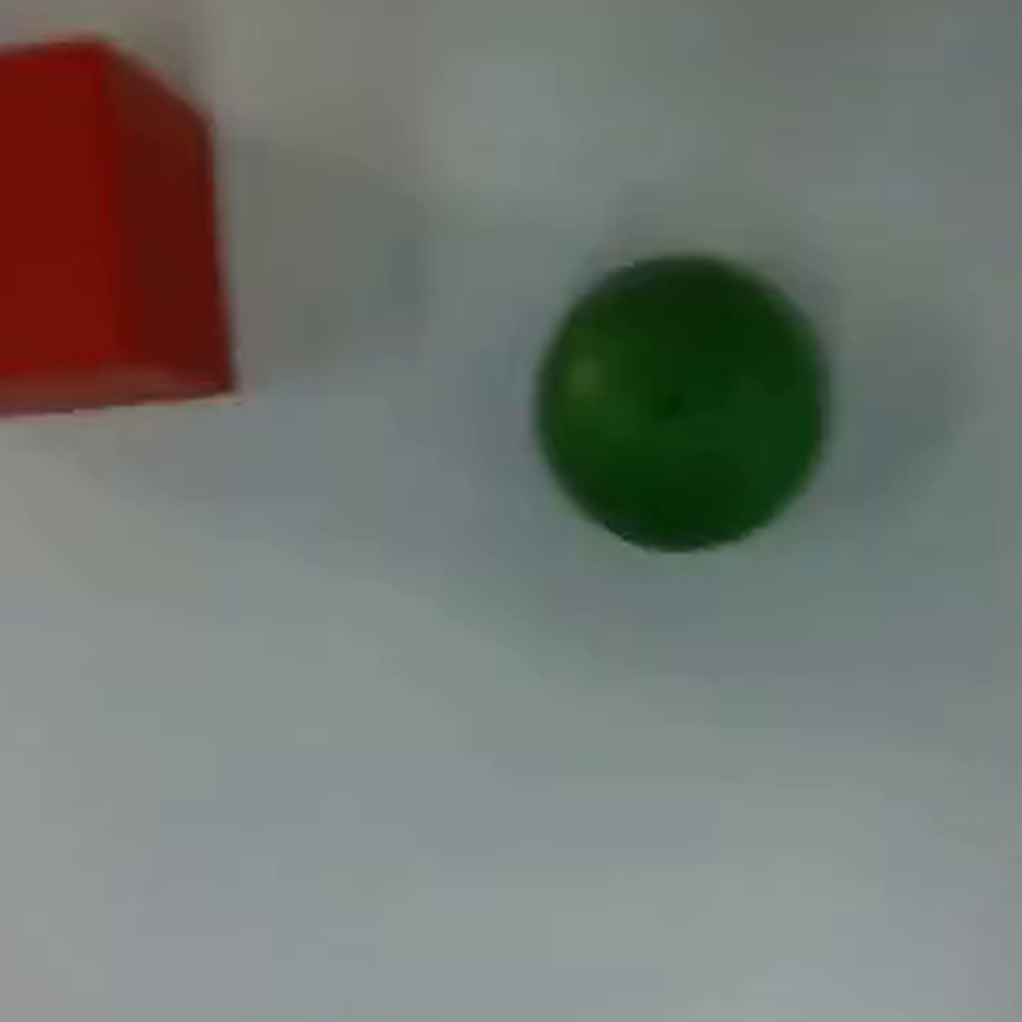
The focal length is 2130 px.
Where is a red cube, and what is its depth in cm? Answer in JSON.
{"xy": [8, 204], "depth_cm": 29.2}
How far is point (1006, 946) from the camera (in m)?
0.32
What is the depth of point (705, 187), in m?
0.33
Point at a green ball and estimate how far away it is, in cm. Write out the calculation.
Pixel: (684, 379)
Edges: (682, 257), (682, 547)
Span in the image = 547 − 257 = 290 px
Physical span ≈ 4.1 cm
Distance from the camera = focal length × physical span ÷ span in the image = 2130 × 4.1 ÷ 290 = 30.1 cm
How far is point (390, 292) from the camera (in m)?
0.34
